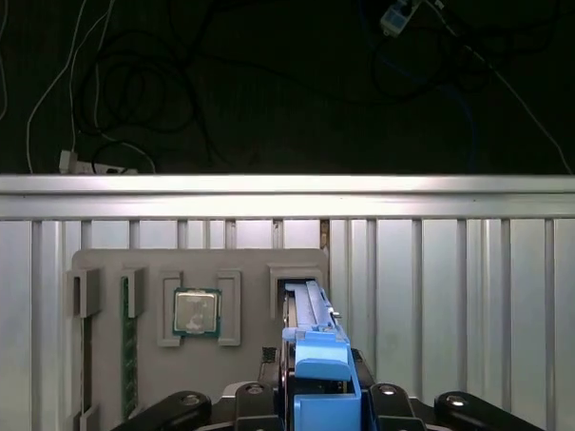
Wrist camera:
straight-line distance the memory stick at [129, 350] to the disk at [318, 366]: 8.7 inches
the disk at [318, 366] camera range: 4.8 inches
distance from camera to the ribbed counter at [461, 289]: 12.8 inches
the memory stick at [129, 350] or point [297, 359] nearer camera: Point [297, 359]
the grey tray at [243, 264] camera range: 12.1 inches
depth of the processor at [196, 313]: 11.6 inches
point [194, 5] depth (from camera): 45.1 inches
